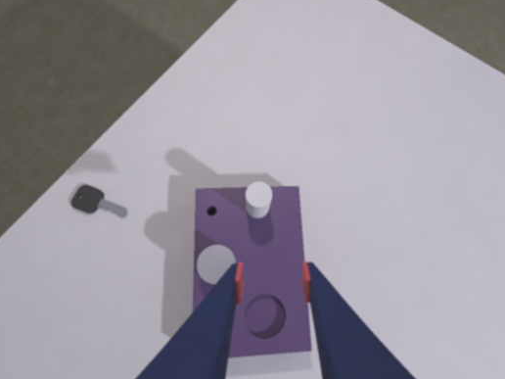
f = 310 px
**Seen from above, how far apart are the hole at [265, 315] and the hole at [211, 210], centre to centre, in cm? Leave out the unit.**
9.3

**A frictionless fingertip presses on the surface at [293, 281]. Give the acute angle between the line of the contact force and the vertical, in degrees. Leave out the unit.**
0

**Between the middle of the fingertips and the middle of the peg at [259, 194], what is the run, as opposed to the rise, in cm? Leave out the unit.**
5.7

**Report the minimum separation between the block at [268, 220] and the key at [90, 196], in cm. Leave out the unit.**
6.2

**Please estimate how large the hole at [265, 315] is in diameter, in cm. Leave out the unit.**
3.2

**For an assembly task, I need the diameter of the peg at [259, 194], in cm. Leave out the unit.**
1.9

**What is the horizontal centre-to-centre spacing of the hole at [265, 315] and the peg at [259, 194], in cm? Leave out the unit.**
8.6

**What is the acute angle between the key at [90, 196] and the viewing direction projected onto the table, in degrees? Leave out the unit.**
71

